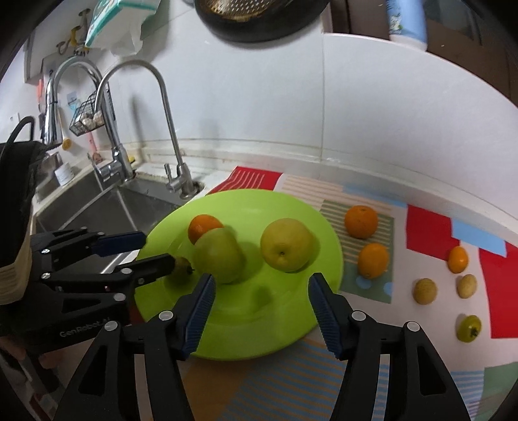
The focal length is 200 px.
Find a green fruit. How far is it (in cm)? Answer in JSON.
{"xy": [218, 256], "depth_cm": 16.3}
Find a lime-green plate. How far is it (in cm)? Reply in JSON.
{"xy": [259, 313], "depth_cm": 15.4}
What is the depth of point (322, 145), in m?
0.284
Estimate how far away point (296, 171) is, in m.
0.316
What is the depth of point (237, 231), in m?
0.236
